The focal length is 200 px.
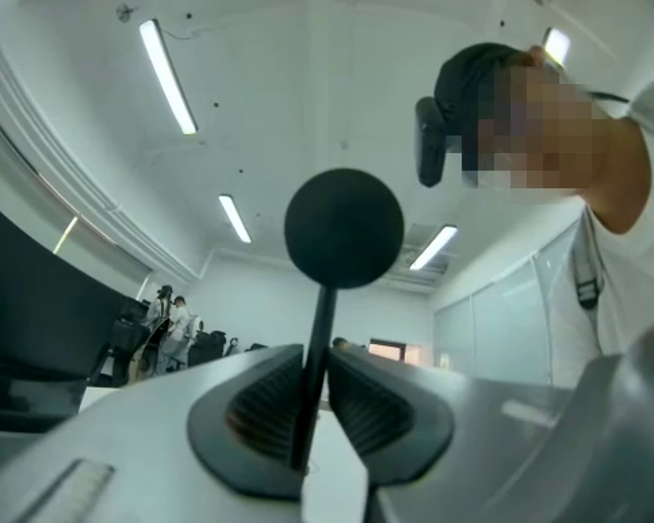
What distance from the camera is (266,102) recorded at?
6.717 ft

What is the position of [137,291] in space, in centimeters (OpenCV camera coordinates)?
(-374.7, 65.2, 308.5)

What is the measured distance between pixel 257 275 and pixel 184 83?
3.755 metres

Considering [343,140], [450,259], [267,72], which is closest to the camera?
[267,72]

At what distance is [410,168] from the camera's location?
8.940 ft

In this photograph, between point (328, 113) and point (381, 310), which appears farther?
point (381, 310)

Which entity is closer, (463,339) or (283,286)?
(463,339)

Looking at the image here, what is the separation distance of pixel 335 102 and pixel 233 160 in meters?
1.829

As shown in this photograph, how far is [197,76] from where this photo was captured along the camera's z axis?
5.468ft

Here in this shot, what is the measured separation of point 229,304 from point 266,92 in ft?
12.776

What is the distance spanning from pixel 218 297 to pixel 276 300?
1.319m

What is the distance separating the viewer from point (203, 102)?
77.99 inches

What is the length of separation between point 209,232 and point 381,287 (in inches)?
166.66

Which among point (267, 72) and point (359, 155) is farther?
point (359, 155)

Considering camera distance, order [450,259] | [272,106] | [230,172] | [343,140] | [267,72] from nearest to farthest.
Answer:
1. [267,72]
2. [272,106]
3. [343,140]
4. [230,172]
5. [450,259]

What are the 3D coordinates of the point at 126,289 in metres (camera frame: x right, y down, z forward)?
(-3.758, 0.571, 2.822)

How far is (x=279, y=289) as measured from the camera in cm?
430.0

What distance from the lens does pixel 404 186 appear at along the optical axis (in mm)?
3021

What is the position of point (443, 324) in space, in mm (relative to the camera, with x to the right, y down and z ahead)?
(2245, 1213, 3622)

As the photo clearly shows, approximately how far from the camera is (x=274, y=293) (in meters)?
4.249

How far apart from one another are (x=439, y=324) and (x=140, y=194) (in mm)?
5988

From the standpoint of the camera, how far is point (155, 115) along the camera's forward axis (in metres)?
2.046

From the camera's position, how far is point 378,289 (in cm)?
445.2
